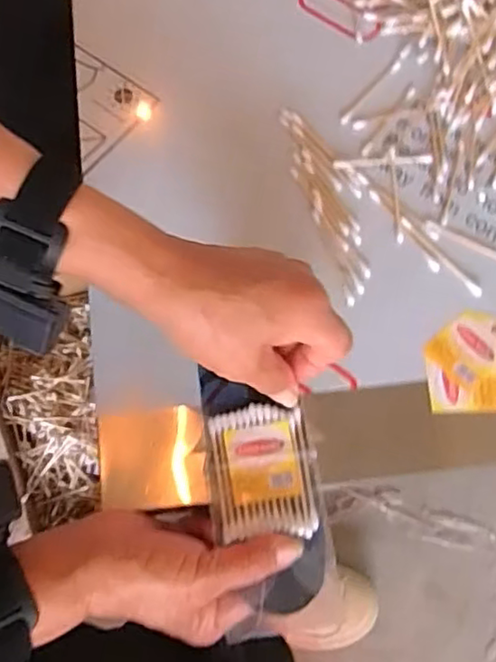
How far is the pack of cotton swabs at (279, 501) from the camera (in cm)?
36.3
